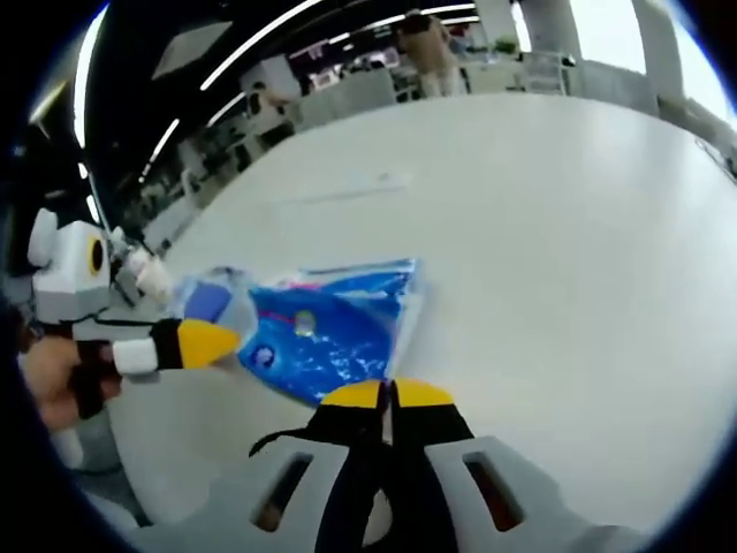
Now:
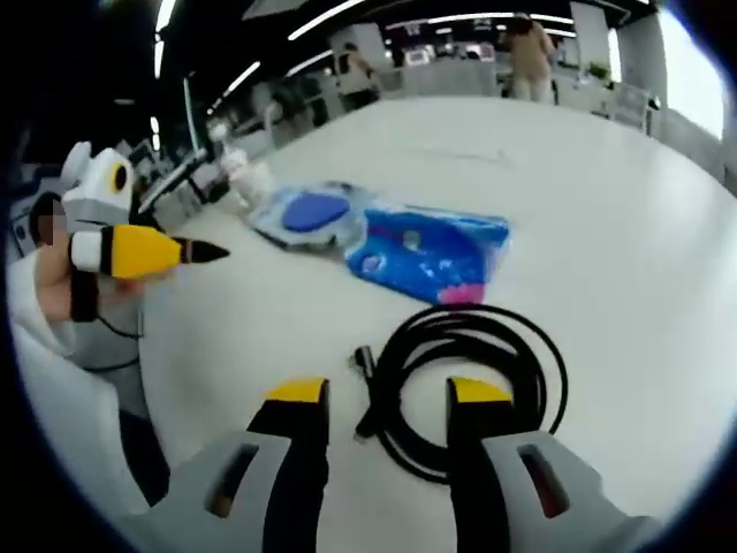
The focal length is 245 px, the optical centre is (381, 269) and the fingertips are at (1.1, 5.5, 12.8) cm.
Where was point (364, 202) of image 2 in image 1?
[246, 286]
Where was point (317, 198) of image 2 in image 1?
[207, 289]
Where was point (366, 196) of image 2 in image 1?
[248, 279]
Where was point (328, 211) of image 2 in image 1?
[216, 303]
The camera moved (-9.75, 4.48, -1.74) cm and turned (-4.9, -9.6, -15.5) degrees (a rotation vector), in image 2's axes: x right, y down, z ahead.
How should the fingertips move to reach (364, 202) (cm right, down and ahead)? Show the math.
Same point in image 1: (246, 286)
Lens distortion: too large to triangulate
Estimated depth ~ 28.6 cm
Right of the camera ~ -2.0 cm
Down from the camera ~ -8.1 cm
Offset = (right, down, depth) - fingertips = (-2.0, -8.1, 28.6) - (1.1, 5.5, 12.8) = (-3.1, -13.6, 15.8) cm
Between the fingers? no
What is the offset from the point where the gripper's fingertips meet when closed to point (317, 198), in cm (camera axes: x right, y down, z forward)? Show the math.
Same point in image 1: (207, 289)
Lens distortion: too large to triangulate
Estimated depth ~ 32.4 cm
Right of the camera ~ -9.0 cm
Down from the camera ~ -9.9 cm
Offset = (right, down, depth) - fingertips = (-9.0, -9.9, 32.4) - (1.1, 5.5, 12.8) = (-10.1, -15.4, 19.6) cm
Between the fingers? no
